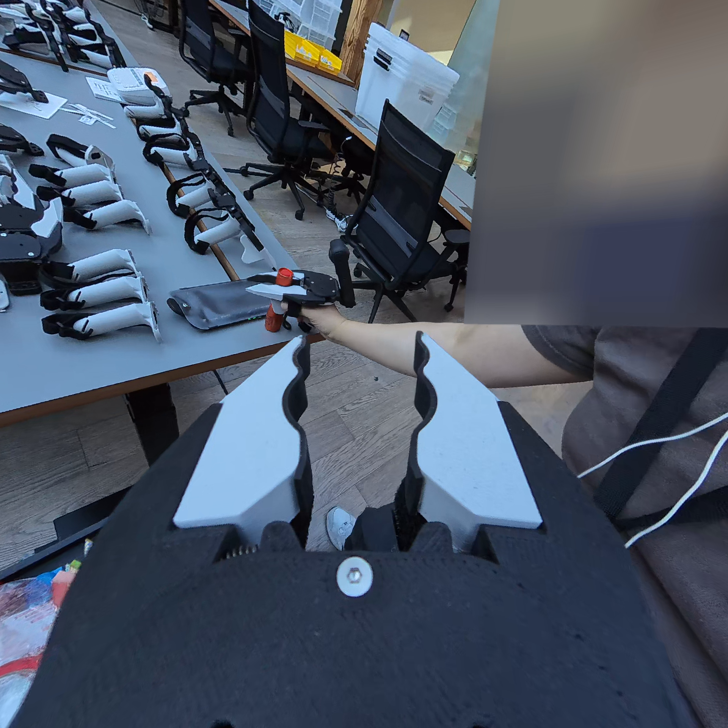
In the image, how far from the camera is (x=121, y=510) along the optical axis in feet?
0.211

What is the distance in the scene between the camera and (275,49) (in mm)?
1668

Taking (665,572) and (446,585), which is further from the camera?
(665,572)

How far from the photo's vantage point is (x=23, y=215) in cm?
49.5

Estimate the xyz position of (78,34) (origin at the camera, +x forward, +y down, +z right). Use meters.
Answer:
(1.016, -1.096, -0.949)

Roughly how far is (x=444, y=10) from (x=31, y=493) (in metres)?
5.454

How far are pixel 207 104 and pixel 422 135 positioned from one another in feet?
10.210

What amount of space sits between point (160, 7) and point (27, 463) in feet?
21.267

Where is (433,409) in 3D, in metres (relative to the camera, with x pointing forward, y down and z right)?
(0.090, 0.013, 0.020)

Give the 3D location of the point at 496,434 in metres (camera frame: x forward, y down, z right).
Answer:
(0.081, 0.019, 0.035)

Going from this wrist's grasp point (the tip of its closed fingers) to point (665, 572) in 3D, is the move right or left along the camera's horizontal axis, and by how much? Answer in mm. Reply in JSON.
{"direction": "right", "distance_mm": 220}

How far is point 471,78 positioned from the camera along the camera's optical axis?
333.6 cm

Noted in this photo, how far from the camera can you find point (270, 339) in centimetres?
59.8

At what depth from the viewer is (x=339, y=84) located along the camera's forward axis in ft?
8.240

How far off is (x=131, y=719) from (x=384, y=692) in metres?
0.031

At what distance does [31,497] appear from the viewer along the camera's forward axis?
885 millimetres

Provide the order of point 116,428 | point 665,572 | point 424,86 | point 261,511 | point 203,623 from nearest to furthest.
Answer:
point 203,623
point 261,511
point 665,572
point 116,428
point 424,86

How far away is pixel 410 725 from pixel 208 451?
6.4cm

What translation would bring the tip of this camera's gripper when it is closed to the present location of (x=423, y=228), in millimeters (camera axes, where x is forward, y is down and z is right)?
(1209, -592, 267)

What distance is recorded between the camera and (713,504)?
203mm

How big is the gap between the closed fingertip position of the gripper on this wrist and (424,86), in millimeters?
2507

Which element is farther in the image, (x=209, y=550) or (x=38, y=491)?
(x=38, y=491)

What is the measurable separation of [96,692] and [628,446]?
0.325 metres

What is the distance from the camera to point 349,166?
96.48 inches

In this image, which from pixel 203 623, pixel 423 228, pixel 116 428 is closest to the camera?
pixel 203 623

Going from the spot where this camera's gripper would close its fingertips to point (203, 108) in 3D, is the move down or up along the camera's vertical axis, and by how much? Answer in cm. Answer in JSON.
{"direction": "up", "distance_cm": 245.3}

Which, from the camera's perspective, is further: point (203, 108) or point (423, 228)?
point (203, 108)
